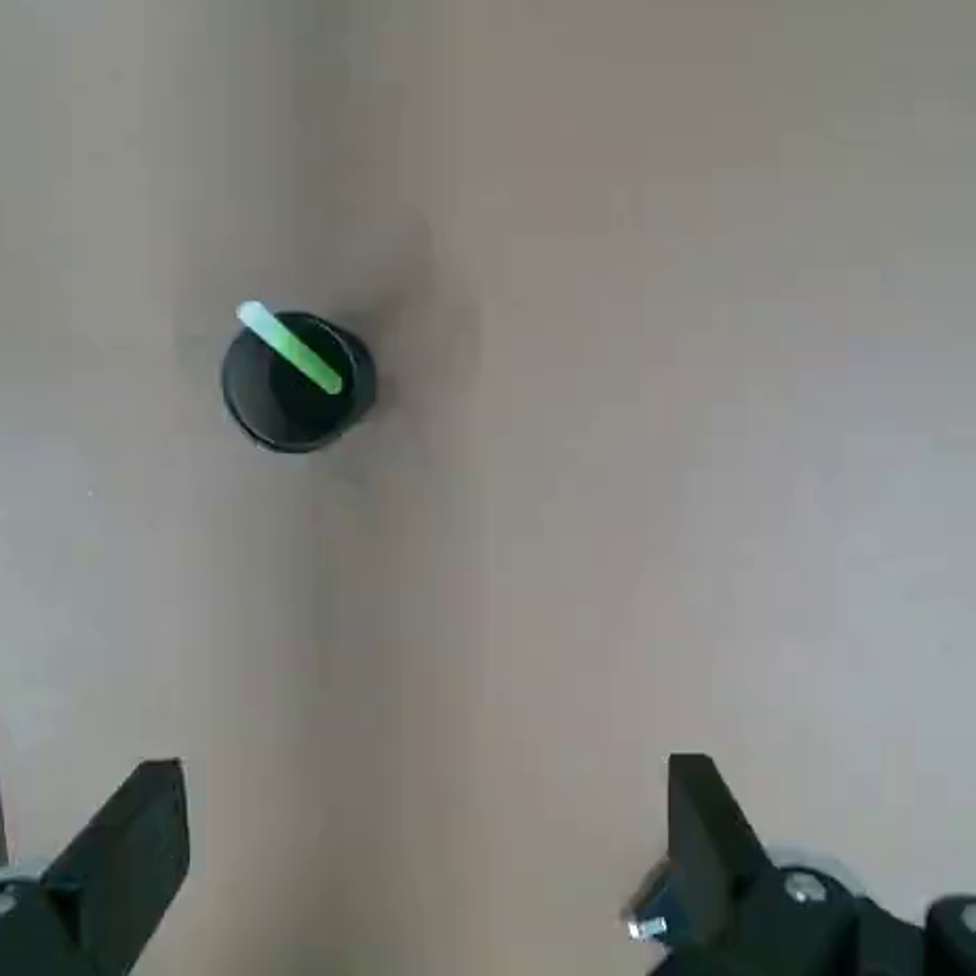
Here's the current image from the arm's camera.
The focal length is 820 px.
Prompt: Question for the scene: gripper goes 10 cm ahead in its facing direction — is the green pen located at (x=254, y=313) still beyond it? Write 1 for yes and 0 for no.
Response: 1

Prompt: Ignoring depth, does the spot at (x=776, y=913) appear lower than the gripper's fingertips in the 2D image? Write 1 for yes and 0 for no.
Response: 1.

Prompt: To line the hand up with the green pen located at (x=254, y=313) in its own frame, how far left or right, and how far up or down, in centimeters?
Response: In the gripper's frame, pointing the fingers straight at the green pen located at (x=254, y=313) calls for a shift of 12.5 cm to the left and 11.1 cm up.

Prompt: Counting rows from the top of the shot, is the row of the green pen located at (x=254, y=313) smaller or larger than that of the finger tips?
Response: The row number is smaller for the green pen located at (x=254, y=313).

